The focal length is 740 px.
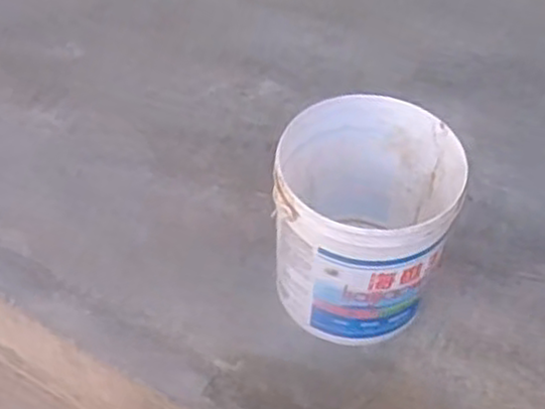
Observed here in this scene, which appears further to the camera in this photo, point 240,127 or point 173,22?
point 173,22

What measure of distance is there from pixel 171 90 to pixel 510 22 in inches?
22.97

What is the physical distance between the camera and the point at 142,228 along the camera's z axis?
915mm

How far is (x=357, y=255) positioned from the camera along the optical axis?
2.198ft

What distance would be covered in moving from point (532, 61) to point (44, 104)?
0.744 metres

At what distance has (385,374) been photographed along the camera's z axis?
30.77 inches

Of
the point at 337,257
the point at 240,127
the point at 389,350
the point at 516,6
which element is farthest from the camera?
the point at 516,6

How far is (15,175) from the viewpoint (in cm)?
96.4

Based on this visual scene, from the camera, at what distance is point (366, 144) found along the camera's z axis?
0.818 metres

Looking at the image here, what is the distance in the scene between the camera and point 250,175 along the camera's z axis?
38.64 inches

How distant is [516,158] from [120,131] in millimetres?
543

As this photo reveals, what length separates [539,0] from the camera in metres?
1.285

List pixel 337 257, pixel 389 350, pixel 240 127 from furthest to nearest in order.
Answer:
pixel 240 127, pixel 389 350, pixel 337 257

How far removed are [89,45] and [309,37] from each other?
1.117 ft

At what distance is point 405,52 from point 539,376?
571 mm

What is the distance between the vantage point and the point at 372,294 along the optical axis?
2.363ft

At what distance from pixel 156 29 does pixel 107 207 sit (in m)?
0.356

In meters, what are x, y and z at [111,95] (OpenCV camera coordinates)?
(-0.230, -0.156, 1.066)

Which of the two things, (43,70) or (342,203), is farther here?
(43,70)

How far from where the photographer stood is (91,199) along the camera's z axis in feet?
3.095

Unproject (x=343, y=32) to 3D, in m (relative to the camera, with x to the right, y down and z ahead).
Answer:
(0.113, -0.275, 1.187)

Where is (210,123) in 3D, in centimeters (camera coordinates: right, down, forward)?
(-8.7, -11.3, 103.9)
